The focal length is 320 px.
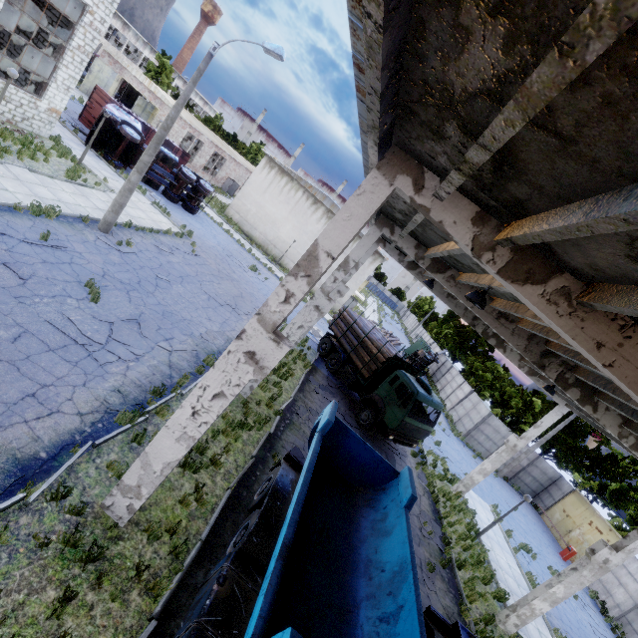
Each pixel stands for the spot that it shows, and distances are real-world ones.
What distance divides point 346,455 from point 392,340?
37.6 m

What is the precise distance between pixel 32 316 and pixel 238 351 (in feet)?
22.9

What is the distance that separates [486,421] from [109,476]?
30.9 meters

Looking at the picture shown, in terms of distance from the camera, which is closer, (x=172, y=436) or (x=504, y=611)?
(x=172, y=436)

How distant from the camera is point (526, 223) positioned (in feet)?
11.4

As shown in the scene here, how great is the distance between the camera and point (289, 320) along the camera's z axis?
22547 mm

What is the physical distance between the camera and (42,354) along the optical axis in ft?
25.0

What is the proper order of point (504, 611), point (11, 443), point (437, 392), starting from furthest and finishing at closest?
point (437, 392) > point (504, 611) > point (11, 443)

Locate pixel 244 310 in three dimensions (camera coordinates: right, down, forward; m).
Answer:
(-4.24, -0.48, 18.22)

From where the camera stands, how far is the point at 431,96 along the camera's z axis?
2.81 metres

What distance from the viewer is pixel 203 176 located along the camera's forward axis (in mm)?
44281

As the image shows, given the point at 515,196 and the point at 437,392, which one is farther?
the point at 437,392

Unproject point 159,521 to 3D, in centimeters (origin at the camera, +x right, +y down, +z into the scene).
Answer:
(-307, 389, 611)

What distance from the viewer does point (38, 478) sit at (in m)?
5.71

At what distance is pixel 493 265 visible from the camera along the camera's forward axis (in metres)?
4.20

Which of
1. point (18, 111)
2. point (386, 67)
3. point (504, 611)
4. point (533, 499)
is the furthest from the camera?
point (533, 499)

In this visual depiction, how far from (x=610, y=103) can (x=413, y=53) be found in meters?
1.42

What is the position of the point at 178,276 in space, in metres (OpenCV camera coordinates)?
(-6.98, -2.11, 15.91)

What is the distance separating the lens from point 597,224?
2289 millimetres

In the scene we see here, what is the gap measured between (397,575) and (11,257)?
42.1ft

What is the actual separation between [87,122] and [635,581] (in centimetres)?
5005

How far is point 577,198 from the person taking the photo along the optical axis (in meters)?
2.71

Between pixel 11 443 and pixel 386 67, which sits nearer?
pixel 386 67
